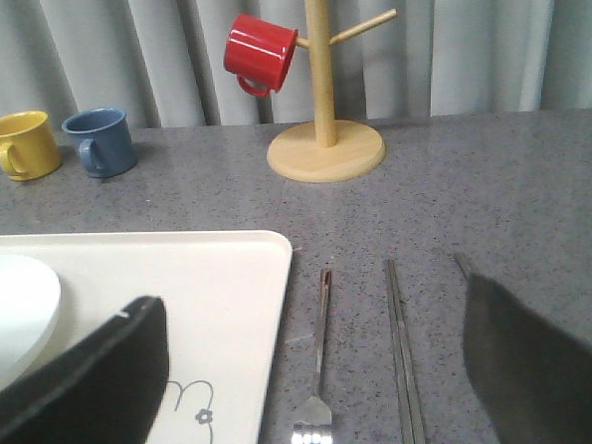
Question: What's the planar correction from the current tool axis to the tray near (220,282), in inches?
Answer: The gripper should go 3.3 in to the left and 6.1 in down.

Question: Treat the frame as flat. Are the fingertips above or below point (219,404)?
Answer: The fingertips appear above point (219,404) in the frame.

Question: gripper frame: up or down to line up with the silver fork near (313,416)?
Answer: You'd move down.

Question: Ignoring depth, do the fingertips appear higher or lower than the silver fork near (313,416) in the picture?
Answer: In the picture, the fingertips appear higher than the silver fork near (313,416).

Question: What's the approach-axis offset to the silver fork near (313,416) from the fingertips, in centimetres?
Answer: Estimated 15.2 cm.

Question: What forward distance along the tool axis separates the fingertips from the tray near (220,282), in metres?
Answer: About 0.279 m, forward only.

